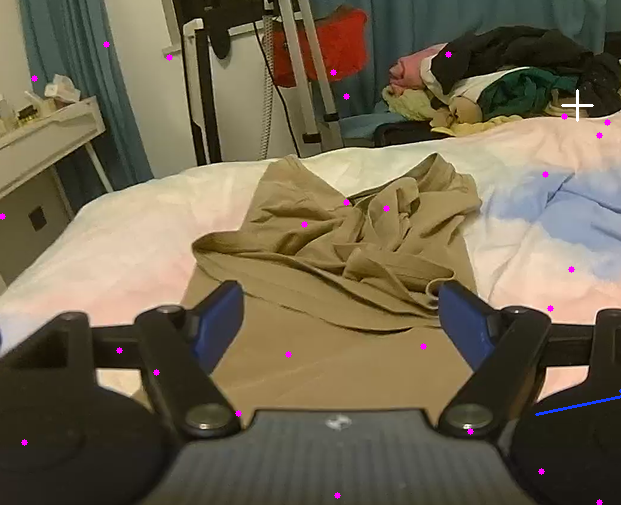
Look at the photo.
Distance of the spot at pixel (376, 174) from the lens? Approx. 631 mm
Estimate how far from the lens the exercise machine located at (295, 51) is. Approx. 1084 mm
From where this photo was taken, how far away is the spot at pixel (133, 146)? Approx. 1887 mm
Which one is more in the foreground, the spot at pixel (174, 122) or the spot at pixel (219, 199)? The spot at pixel (219, 199)
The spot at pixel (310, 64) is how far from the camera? Approx. 1272 mm
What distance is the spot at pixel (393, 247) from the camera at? Approx. 438 mm
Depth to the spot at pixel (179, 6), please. Approx. 1686 mm
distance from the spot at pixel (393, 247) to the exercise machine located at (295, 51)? Approx. 840 mm
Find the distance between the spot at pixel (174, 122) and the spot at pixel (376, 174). Approx. 1512 mm
